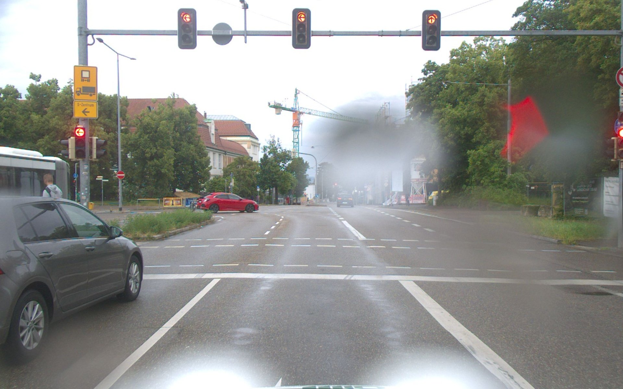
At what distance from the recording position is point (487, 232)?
20446mm

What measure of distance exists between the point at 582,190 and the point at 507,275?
18701 millimetres

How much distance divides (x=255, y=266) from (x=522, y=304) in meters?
5.12

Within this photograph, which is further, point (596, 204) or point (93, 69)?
point (596, 204)

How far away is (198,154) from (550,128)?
168 feet

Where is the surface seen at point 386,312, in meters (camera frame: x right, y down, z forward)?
(0.87, 1.45, 6.57)

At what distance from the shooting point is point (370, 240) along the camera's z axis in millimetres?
16071

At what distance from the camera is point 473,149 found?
46436mm

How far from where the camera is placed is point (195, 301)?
23.3 ft

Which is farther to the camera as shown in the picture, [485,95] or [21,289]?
[485,95]

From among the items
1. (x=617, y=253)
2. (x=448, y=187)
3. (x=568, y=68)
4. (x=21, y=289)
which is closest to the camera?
(x=21, y=289)

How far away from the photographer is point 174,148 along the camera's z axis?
67.3m

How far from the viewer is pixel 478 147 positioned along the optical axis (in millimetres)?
44096

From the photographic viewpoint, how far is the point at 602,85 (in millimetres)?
20041

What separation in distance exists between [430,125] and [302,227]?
28.2 meters

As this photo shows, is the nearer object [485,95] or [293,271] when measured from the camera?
[293,271]

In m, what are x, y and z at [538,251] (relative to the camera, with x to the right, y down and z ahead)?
(5.89, 1.53, 13.93)

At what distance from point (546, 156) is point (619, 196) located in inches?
183

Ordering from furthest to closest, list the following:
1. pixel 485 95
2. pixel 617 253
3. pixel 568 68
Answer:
pixel 485 95 > pixel 568 68 > pixel 617 253

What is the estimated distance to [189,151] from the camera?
6481 centimetres

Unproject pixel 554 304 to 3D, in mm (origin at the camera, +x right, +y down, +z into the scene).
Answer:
(3284, 1488, 7247)

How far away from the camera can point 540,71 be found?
2414cm

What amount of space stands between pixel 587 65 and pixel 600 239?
630 centimetres
